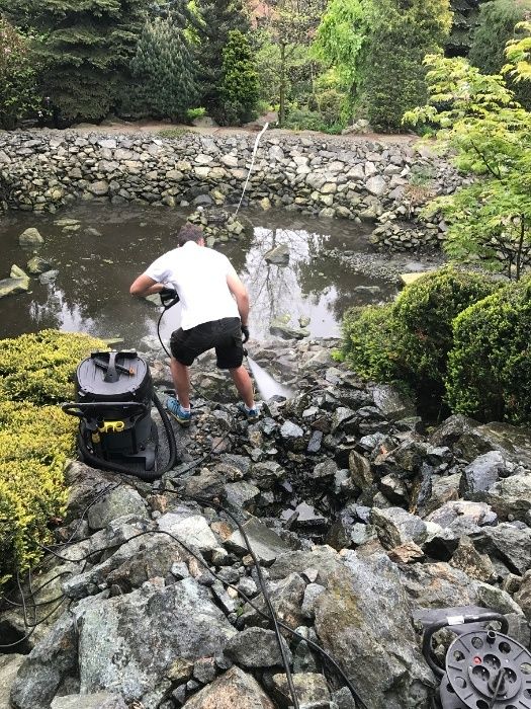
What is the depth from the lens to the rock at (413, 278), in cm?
861.7
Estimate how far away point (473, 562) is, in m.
2.648
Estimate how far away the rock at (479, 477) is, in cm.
343.8
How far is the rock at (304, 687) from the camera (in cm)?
193.9
